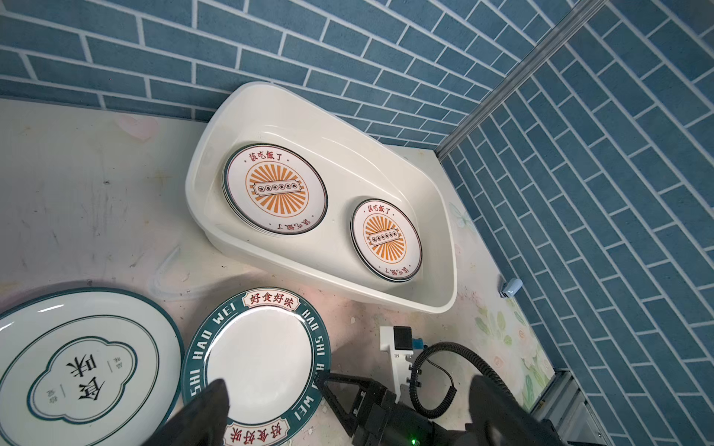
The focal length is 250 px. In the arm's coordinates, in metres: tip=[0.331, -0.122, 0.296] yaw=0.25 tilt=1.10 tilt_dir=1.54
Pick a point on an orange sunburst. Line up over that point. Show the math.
Orange sunburst: pixel (390, 251)
Spot straight below the gripper: (233, 406)
Error right in the image ~ 0.253 m
Error up in the image ~ 0.258 m
Image right, in the arm's axes = (cos(yaw), sin(yaw)) = (cos(0.25), sin(0.25)) = (0.969, 0.247)
Image up, in the arm's axes = (-sin(yaw), cos(yaw)) = (-0.247, 0.969)
Move = error right * image right + error up * image up = 0.253 * (0.969, 0.247) + 0.258 * (-0.247, 0.969) = (0.181, 0.312) m
New position = tip + move = (0.331, -0.122) + (0.181, 0.312) = (0.512, 0.190) m
Length of the move = sqrt(0.181**2 + 0.312**2) = 0.361 m
Already lined up (within 0.02 m)? 0.361 >= 0.02, so no
